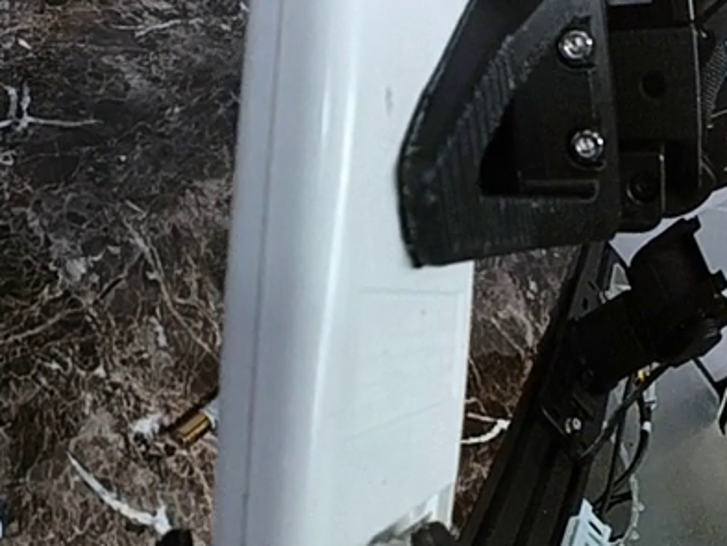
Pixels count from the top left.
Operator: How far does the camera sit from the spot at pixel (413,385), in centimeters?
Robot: 9.2 centimeters
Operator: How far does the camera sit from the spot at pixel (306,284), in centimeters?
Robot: 7.1 centimeters
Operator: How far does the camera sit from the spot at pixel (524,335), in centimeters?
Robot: 48.1 centimeters
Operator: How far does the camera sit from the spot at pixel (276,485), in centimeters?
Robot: 7.1 centimeters
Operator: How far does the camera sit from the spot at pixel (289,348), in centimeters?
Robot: 7.1 centimeters
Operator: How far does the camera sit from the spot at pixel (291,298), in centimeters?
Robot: 7.2 centimeters
